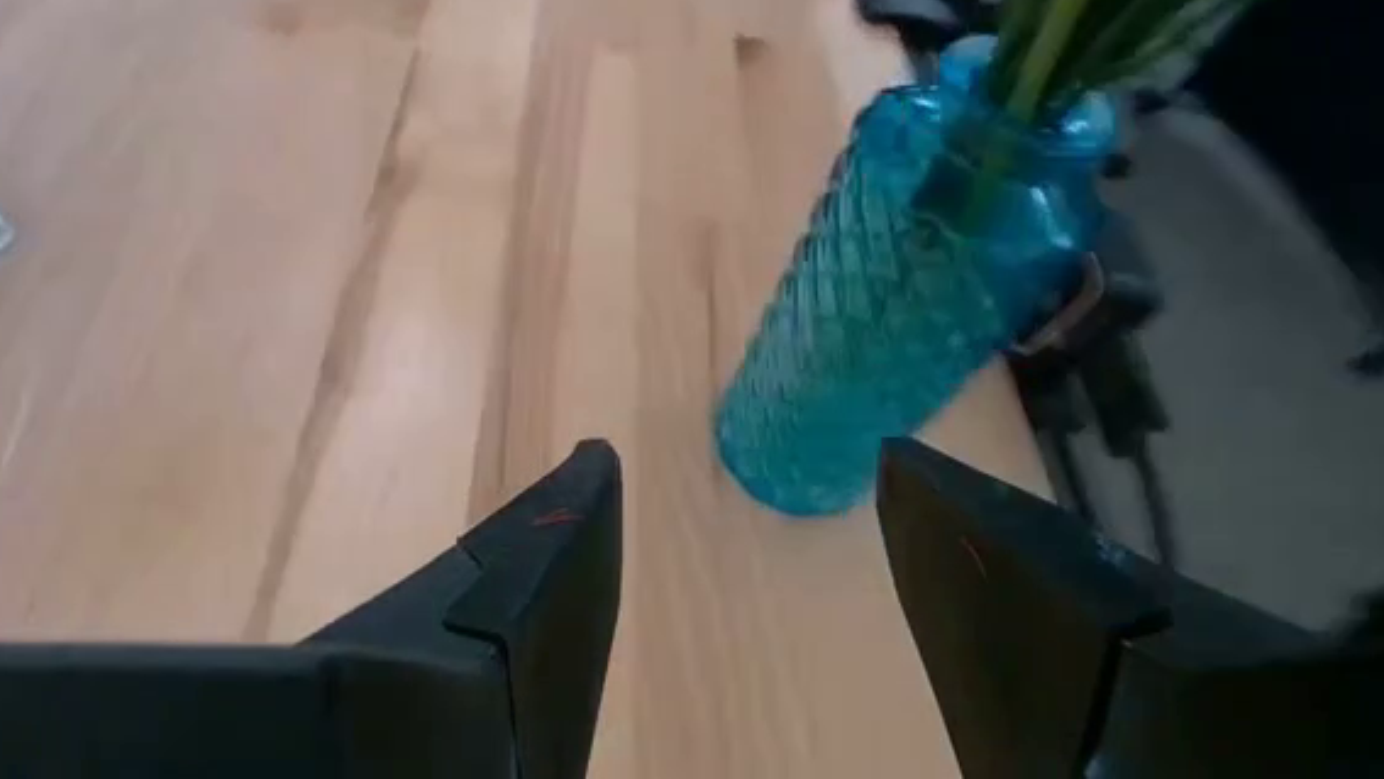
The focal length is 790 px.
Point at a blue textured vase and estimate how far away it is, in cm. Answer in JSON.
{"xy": [955, 216], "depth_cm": 15.9}
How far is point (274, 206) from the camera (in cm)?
26.9
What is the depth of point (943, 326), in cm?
17.4
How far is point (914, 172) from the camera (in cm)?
16.0
